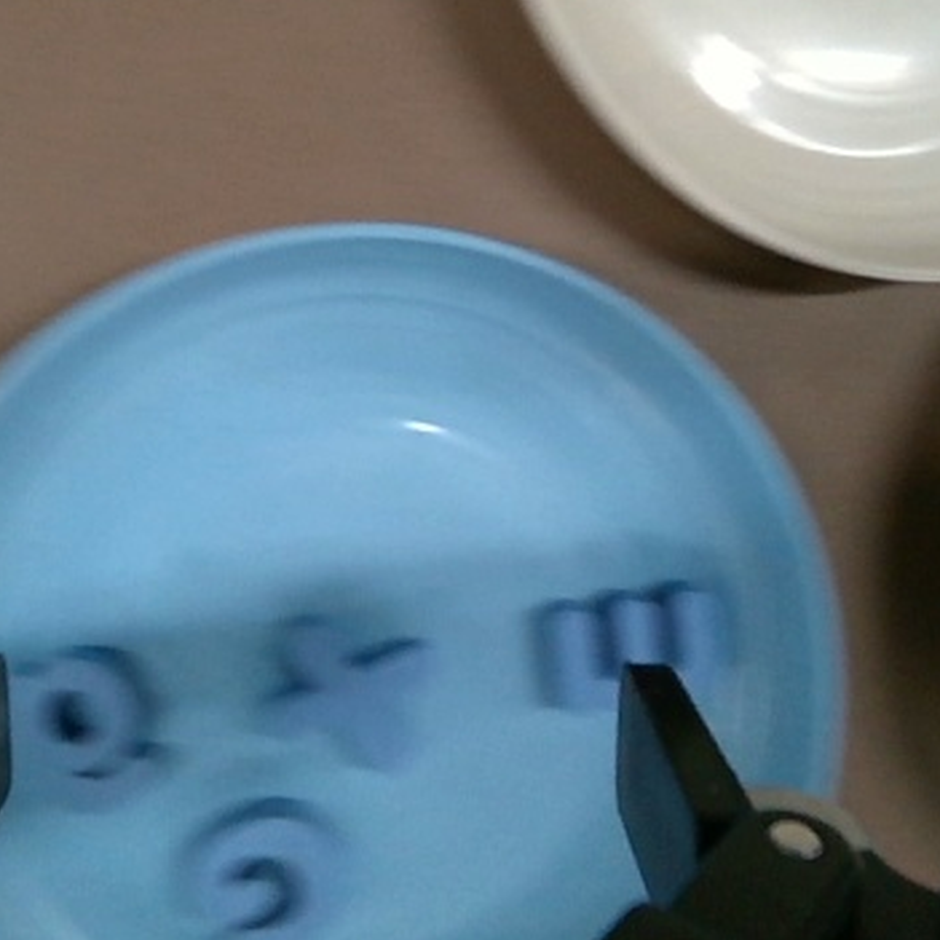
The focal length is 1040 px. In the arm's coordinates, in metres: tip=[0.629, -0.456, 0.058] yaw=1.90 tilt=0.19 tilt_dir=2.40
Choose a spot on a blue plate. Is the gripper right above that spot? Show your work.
Blue plate: at (314, 523)
Going straight down, the gripper lands at: (288, 614)
Error right in the image ≈ 0.006 m
Error up in the image ≈ 0.019 m
Image right, in the arm's axes = (cos(yaw), sin(yaw)) = (cos(1.90), sin(1.90)) = (-0.323, 0.946)
Image up, in the arm's axes = (-sin(yaw), cos(yaw)) = (-0.946, -0.323)
Move = error right * image right + error up * image up = 0.006 * (-0.323, 0.946) + 0.019 * (-0.946, -0.323) = (-0.020, 0.000) m
Goal = tip + move = (0.629, -0.456) + (-0.020, 0.000) = (0.609, -0.456) m
Distance to move = sqrt((-0.020)^2 + 0.000^2) = 0.02000 m
Lined up (within 0.02 m)? 0.02000 >= 0.02, so no
